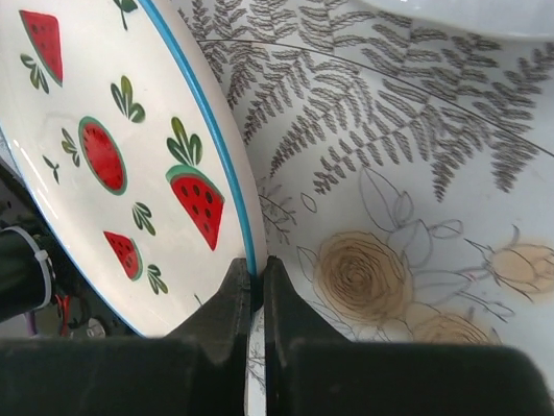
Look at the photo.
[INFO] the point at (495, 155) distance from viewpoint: 12.5 centimetres
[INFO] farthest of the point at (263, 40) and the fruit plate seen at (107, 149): the fruit plate seen at (107, 149)
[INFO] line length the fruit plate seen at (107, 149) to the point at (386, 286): 14.1 centimetres
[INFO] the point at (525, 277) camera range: 12.8 centimetres
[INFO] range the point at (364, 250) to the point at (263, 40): 9.0 centimetres
